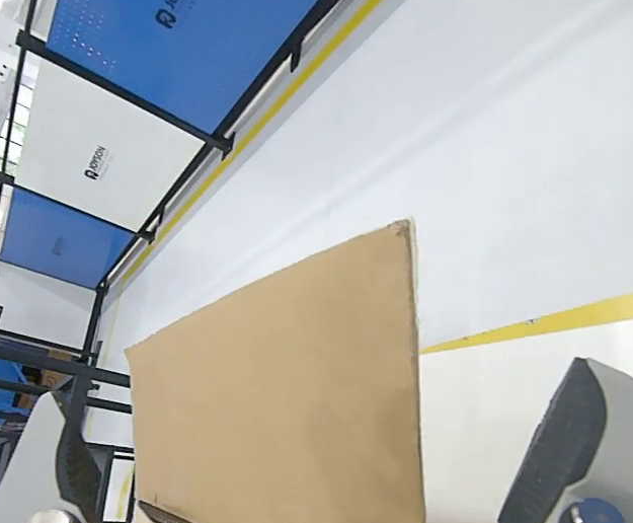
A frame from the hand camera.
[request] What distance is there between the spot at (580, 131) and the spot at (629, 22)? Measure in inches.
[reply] Around 10.2 inches.
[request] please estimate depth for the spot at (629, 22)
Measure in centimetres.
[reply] 110.8 centimetres from the camera.
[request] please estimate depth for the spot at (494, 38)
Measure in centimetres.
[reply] Looks like 146.7 centimetres.
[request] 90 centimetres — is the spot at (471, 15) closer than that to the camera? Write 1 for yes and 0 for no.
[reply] 0
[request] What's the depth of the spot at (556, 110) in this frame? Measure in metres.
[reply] Roughly 1.188 metres.
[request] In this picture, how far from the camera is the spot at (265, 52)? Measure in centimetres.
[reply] Its depth is about 251.9 centimetres.
